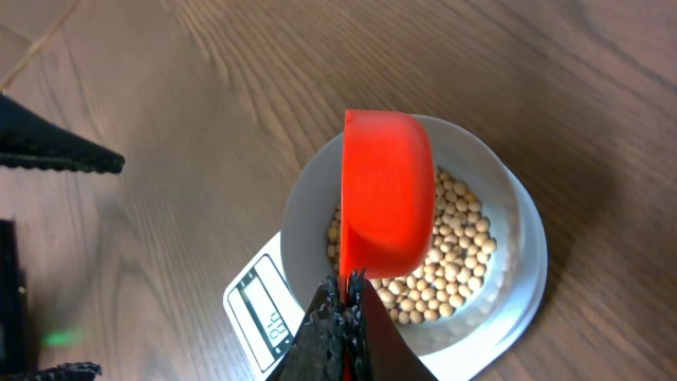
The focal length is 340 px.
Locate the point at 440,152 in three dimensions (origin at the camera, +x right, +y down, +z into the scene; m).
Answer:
(0.057, -0.019, 0.184)

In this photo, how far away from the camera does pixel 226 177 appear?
1.116 feet

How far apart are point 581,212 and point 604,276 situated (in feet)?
0.124

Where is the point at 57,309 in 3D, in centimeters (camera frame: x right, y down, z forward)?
(-32.1, 14.0, 39.3)

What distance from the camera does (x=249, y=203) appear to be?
12.50 inches

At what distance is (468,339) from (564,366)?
96mm

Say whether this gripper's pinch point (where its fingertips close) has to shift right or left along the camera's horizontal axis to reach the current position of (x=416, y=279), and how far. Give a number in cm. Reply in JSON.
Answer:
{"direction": "right", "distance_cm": 4.5}

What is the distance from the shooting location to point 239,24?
16.13 inches

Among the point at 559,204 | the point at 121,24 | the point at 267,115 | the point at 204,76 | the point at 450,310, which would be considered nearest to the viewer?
the point at 450,310

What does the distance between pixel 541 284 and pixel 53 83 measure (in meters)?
0.762

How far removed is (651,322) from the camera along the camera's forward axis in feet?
0.579

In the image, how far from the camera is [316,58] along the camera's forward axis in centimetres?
33.7

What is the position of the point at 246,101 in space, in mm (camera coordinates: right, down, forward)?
(-93, -92, 361)

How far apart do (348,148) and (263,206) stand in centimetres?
21.3

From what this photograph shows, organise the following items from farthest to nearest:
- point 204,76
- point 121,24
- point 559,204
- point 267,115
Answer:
point 121,24, point 204,76, point 267,115, point 559,204

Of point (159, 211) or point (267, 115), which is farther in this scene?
point (159, 211)

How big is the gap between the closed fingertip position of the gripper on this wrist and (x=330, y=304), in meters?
0.011

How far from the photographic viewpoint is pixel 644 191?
194 millimetres

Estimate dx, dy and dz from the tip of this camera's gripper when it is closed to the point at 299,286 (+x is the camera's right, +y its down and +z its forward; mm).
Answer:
(-19, 17, 87)

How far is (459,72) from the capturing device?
266 millimetres

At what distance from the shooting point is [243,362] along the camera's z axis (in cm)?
27.0

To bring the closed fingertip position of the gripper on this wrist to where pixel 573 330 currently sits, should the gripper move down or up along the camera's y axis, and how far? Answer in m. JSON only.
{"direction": "down", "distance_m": 0.044}

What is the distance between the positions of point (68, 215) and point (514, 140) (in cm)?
52.0

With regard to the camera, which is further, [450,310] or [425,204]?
[450,310]

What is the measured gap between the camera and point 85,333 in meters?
0.360

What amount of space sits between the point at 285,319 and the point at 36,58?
766 mm
